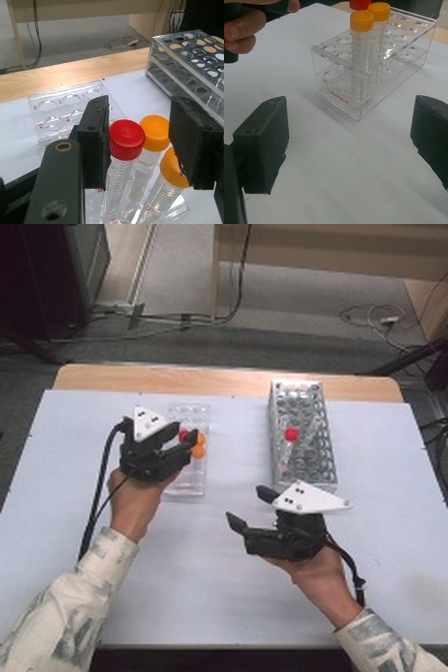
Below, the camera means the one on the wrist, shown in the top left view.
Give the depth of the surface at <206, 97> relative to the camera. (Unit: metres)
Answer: I'd say 0.266 m.
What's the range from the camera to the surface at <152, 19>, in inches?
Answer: I'd say 70.9 in.
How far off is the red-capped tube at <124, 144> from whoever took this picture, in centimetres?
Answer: Looks like 10.7 cm.
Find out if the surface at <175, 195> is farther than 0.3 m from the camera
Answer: Nope.
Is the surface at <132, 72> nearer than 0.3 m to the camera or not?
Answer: Nope.
